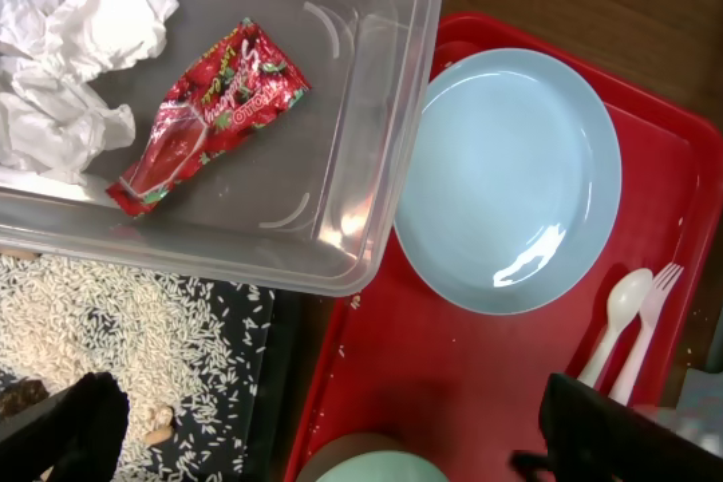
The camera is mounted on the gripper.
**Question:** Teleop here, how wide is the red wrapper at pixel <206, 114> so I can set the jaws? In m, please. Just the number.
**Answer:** 0.045

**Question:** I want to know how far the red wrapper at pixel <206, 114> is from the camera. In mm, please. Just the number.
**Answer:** 259

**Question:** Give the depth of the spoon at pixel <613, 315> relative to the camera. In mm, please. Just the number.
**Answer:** 353

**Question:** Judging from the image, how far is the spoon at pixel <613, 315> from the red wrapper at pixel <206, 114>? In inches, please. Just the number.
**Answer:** 13.7

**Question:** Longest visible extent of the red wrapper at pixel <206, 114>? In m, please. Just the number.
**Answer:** 0.132

